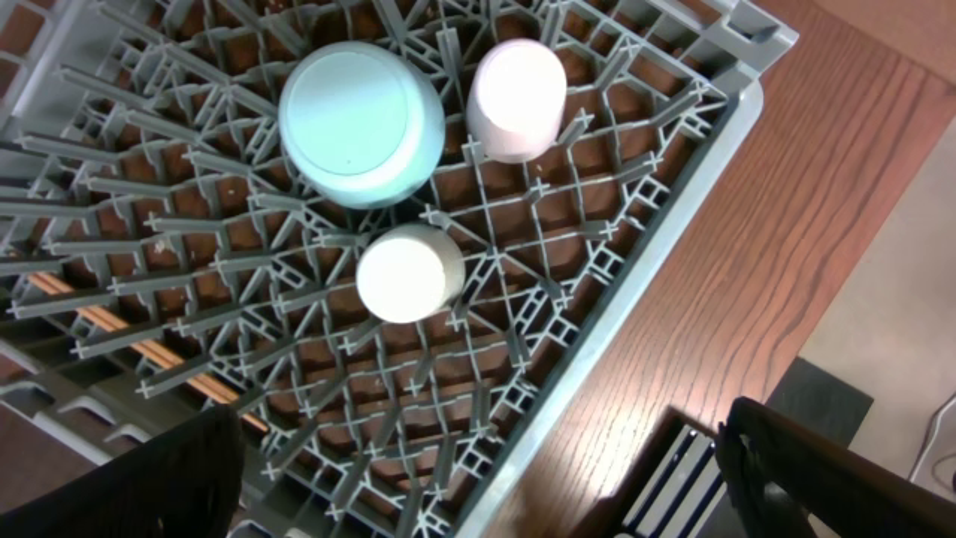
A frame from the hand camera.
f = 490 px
Q1. On which side of the light-blue bowl at (362, 123) does the gripper appear in the picture, right or left? Return JSON.
A1. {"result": "right"}

Q2. Would a person carrying the dark slatted fixture over to the light-blue bowl at (362, 123) have to move it toward the right or the left side of the photo? Return JSON.
A2. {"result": "left"}

Q3. is the dark slatted fixture down or up from the light-blue bowl at (362, 123) in the photo? one word answer
Return JSON.
A3. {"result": "down"}

Q4. Moving 12 centimetres along the pointing direction, do the gripper's fingertips overshoot the light-blue bowl at (362, 123)? Return JSON.
A4. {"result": false}

